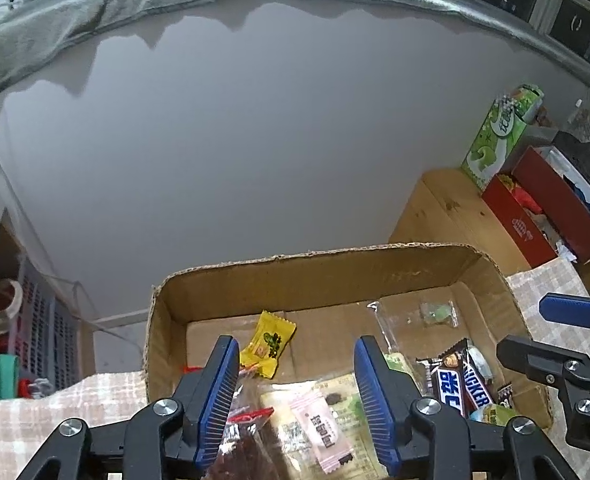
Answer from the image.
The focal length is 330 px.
The green carton near (499,139) closer than 200 cm to the lens? Write 1 for yes and 0 for no. -> 1
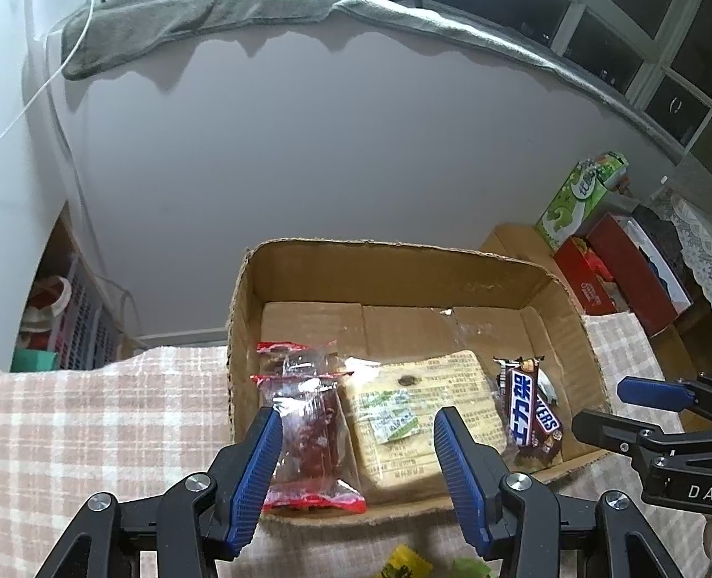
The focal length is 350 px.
The cardboard box near (393,270) closer than 12 cm to the lens? Write 1 for yes and 0 for no. -> 0
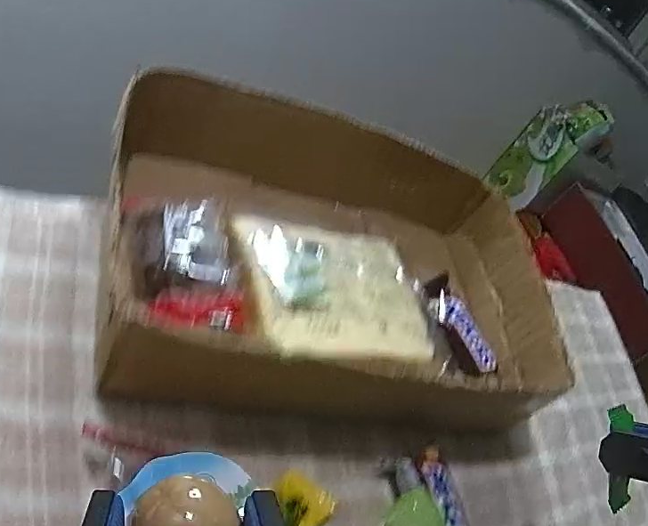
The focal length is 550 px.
The box near (328,389) closer than 14 cm to the lens? Write 1 for yes and 0 for no. -> 0
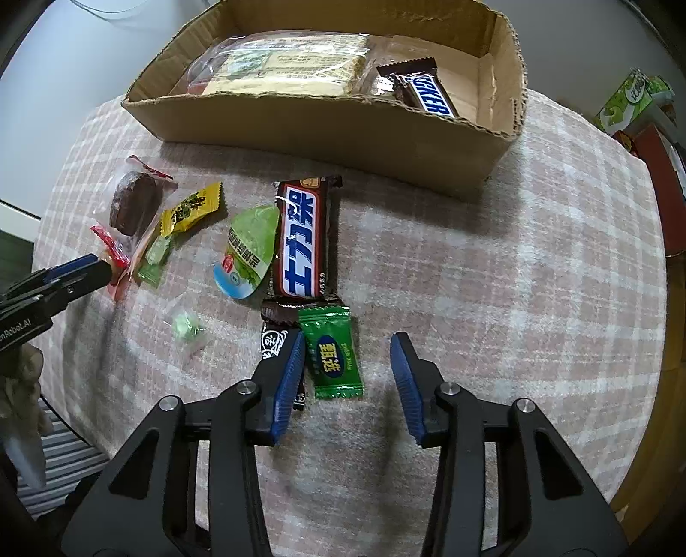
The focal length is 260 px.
The green candy packet near (333,358) closer than 5 cm to the lens? Write 1 for yes and 0 for no. -> 0
